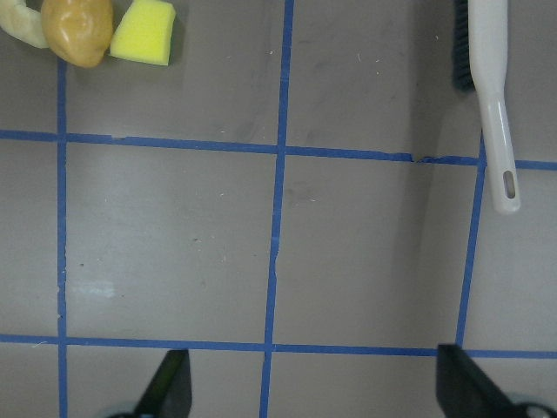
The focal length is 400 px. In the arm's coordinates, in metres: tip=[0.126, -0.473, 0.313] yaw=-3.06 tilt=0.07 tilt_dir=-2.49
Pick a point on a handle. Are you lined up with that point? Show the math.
Handle: at (501, 169)
Going straight down, the gripper lands at: (277, 242)
Gap right in the image ≈ 0.215 m
Gap up in the image ≈ 0.078 m
Image right, in the arm's axes = (cos(yaw), sin(yaw)) = (cos(-3.06), sin(-3.06)) = (-0.997, -0.082)
Image up, in the arm's axes = (-sin(yaw), cos(yaw)) = (0.082, -0.997)
Move = gap right × image right + gap up × image up = 0.215 × (-0.997, -0.082) + 0.078 × (0.082, -0.997) = (-0.208, -0.095) m
Goal = tip + move = (0.126, -0.473) + (-0.208, -0.095) = (-0.082, -0.568) m
Distance to move = √((-0.208)² + (-0.095)²) = 0.229 m
Lined up (within 0.02 m)? 0.229 ≥ 0.02, so no
